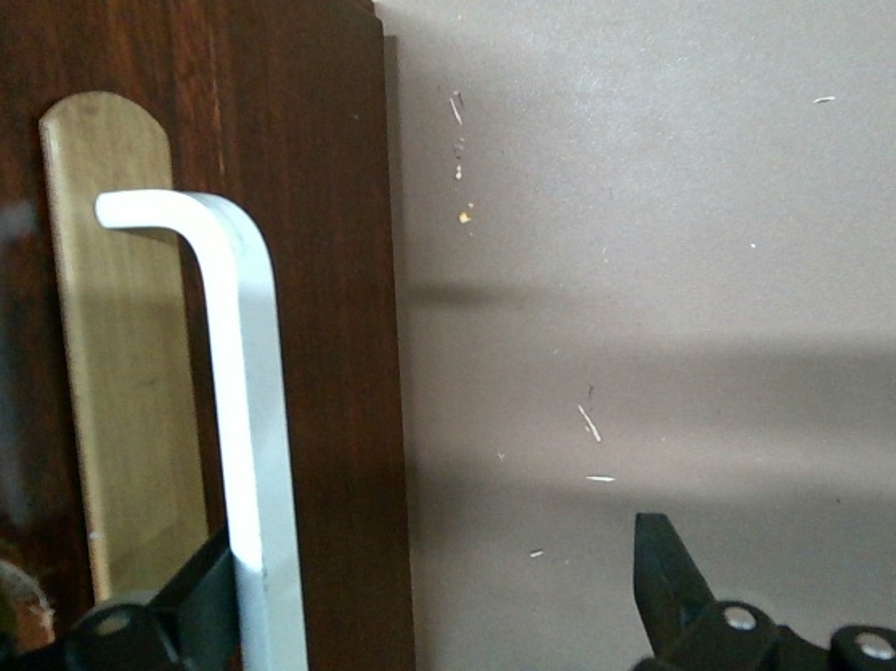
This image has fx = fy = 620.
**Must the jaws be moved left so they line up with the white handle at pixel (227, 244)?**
yes

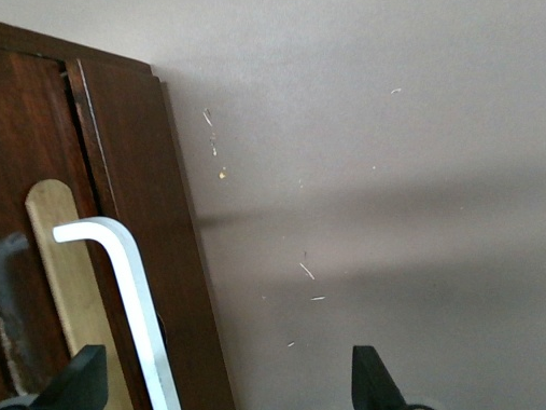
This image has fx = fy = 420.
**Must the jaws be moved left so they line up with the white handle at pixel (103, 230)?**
yes

